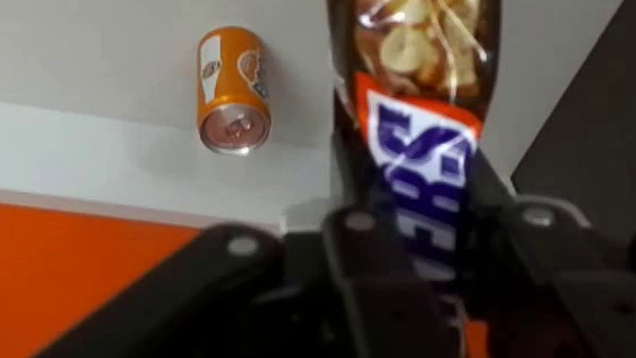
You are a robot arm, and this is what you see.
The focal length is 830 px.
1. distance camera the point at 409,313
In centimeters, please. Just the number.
10.1
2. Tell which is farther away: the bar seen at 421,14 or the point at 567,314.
bar seen at 421,14
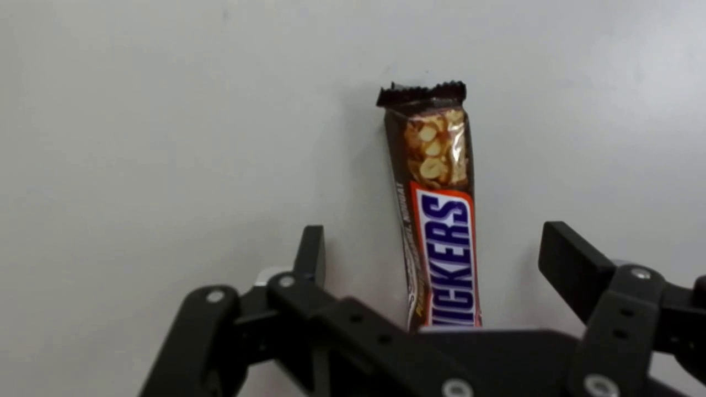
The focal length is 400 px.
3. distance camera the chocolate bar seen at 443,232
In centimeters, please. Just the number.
15.3
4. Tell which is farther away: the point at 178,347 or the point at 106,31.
point at 106,31
